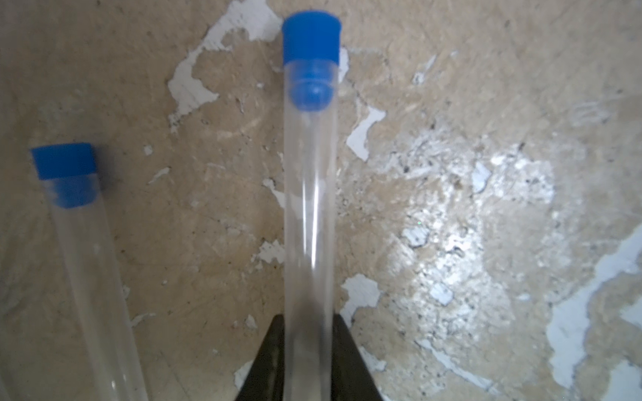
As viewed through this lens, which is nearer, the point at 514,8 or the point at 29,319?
the point at 514,8

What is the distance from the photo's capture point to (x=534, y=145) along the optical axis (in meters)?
0.08

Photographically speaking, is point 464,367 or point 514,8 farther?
point 464,367

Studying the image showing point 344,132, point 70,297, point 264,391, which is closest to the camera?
point 264,391

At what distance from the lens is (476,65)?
7.9 centimetres

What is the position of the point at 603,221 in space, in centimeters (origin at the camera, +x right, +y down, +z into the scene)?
(8.8, 0.6, 8.6)

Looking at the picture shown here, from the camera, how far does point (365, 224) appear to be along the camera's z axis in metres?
0.09

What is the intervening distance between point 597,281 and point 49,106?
0.663 feet

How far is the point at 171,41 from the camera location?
0.08 meters

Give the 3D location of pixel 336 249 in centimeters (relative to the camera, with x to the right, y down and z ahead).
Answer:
(0.5, 1.6, 9.4)

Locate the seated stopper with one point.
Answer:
(310, 39)

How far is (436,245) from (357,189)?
0.03 meters

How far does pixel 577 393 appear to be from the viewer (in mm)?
99

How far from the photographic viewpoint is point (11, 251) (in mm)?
104

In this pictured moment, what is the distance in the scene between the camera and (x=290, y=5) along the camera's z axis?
0.08 m

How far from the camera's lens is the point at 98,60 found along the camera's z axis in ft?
0.28

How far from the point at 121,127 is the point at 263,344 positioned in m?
0.09

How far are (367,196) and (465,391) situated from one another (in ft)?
0.26
